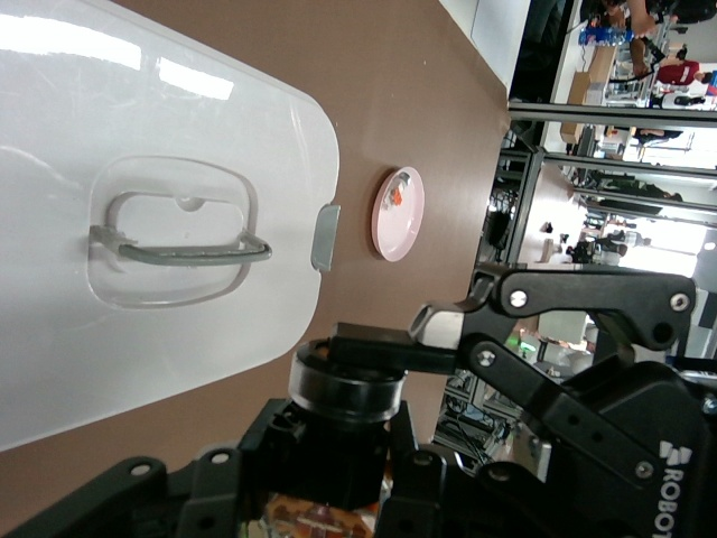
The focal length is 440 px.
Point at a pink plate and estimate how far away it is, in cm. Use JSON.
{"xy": [397, 221], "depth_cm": 82.4}
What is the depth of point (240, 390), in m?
0.59
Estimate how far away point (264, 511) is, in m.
0.12
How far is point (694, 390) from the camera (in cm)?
14.7
